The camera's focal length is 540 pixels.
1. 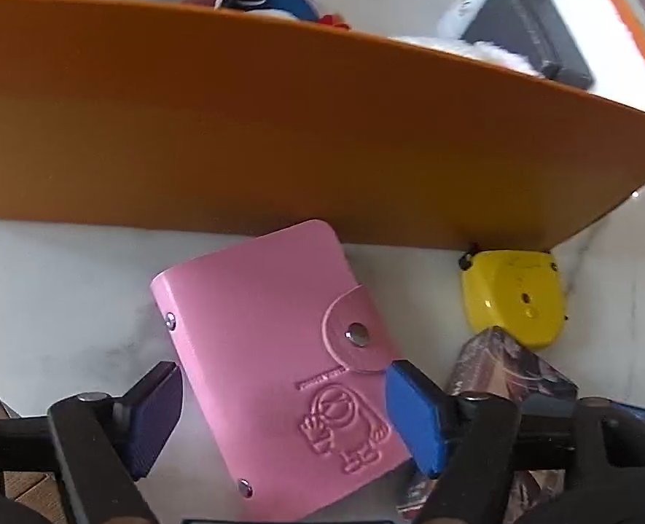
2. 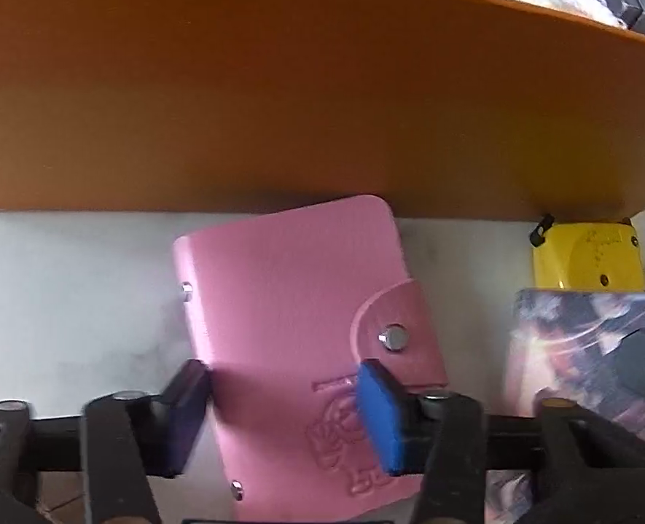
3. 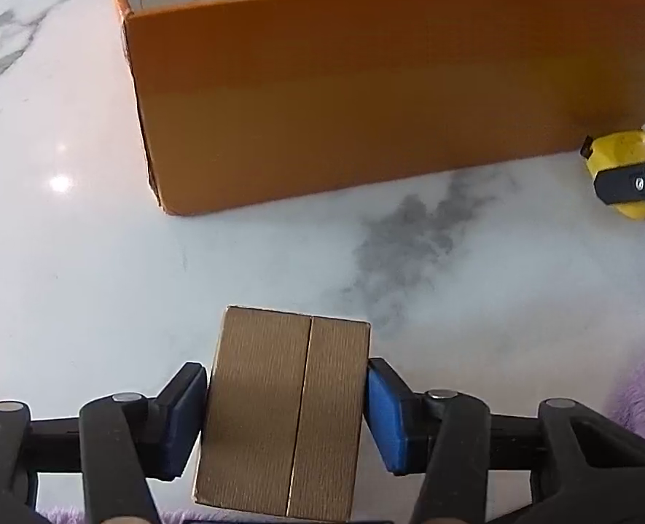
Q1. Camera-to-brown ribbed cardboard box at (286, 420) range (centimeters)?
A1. Looks like 13.7 cm.

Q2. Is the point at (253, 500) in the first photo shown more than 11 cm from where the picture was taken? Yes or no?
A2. yes

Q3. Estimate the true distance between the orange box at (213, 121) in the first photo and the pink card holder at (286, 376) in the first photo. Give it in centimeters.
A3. Close to 9.1 cm.

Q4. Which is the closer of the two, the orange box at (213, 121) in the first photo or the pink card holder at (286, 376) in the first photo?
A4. The orange box is closest.

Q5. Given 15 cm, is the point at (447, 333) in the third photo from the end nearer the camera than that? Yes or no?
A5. no

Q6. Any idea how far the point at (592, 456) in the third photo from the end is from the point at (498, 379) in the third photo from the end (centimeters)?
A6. Around 13.9 cm, point to point.

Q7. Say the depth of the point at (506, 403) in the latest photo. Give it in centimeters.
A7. 22.3 cm from the camera.

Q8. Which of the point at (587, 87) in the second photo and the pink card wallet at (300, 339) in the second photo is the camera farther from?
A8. The pink card wallet at (300, 339) in the second photo is more distant.

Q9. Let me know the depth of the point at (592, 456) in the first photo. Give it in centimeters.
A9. I'd estimate 7.6 cm.

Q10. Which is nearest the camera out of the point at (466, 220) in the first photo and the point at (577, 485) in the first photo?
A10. The point at (577, 485) in the first photo is the nearer one.

